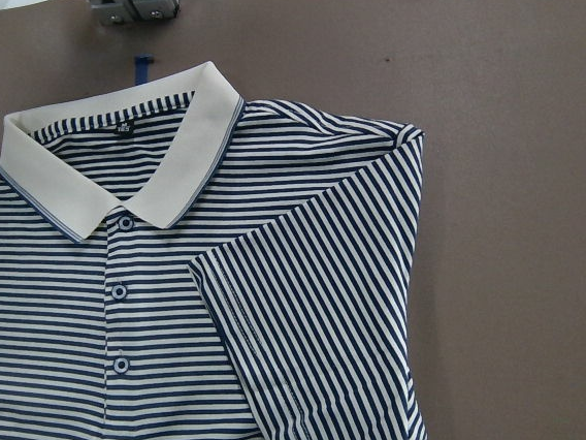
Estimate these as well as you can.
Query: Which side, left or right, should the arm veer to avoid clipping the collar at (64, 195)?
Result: right
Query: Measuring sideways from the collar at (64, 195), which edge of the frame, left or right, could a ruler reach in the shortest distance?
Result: left
